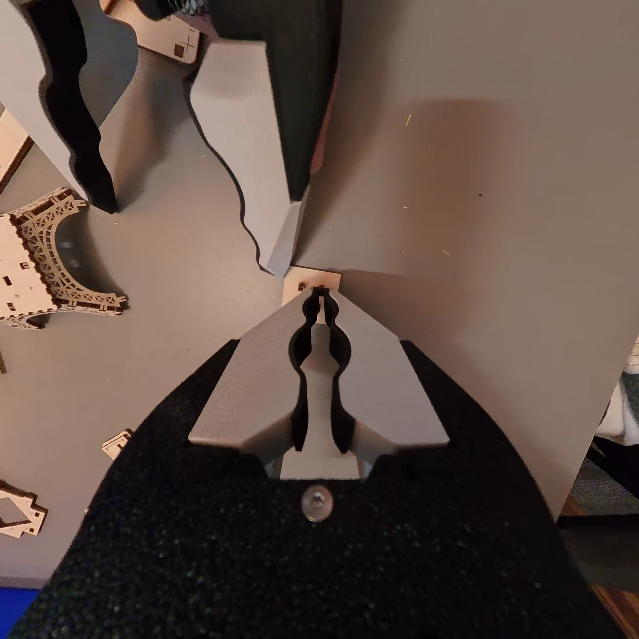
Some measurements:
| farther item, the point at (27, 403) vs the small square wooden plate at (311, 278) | the point at (27, 403) |
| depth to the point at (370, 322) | 105 millimetres |
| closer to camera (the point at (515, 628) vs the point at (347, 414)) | the point at (515, 628) |
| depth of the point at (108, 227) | 152 millimetres |
